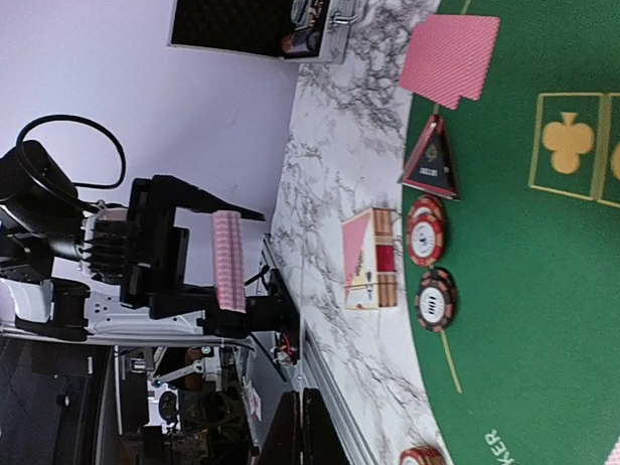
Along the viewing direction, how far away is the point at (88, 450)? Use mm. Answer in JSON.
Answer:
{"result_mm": 3398}
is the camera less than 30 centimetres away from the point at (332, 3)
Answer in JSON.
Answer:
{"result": false}
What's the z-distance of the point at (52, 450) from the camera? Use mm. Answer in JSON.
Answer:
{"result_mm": 3227}
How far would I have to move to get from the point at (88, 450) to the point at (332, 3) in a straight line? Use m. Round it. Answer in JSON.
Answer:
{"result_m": 5.39}
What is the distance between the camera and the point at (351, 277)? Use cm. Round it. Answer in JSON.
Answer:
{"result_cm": 34}
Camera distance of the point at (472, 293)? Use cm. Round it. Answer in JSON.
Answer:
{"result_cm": 21}
